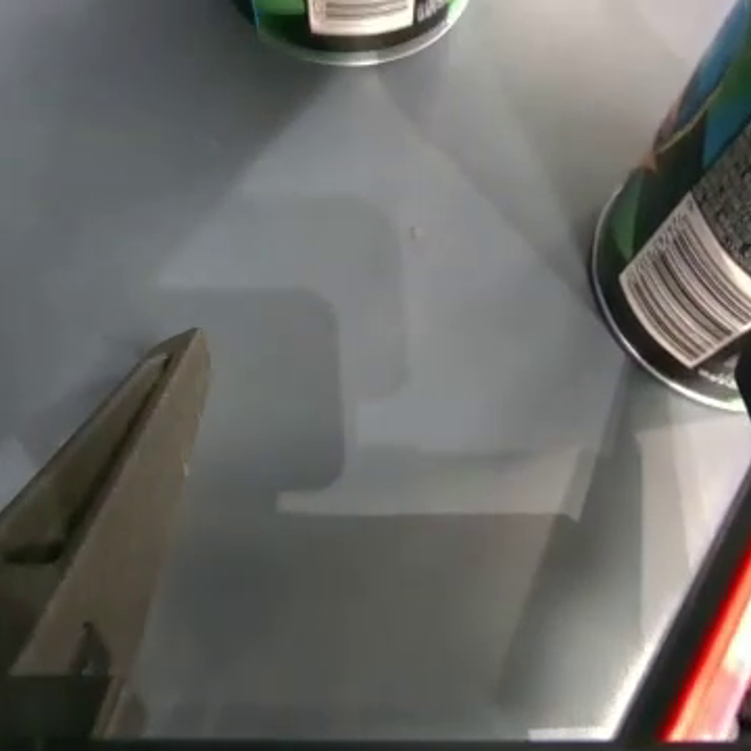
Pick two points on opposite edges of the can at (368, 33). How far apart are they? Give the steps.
Physical size ~ 4.5 cm
Opposite edges: (259, 33), (443, 33)
Apparent size = 443 - 259 = 184 px
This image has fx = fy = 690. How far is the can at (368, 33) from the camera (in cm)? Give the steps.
Distance = focal length * physical size / apparent size = 690 * 4.5 / 184 = 16.9 cm
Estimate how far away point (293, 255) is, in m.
0.155
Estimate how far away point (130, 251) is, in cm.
15.3
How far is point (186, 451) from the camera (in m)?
0.112
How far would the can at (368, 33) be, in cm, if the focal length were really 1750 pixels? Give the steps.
Distance = focal length * physical size / apparent size = 1750 * 4.5 / 184 = 42.8 cm
